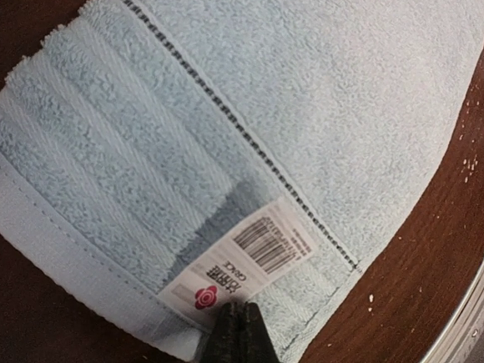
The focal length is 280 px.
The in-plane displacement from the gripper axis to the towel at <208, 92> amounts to 10 millimeters left and 74 millimeters up.
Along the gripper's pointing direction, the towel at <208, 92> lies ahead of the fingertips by 27 millimeters.
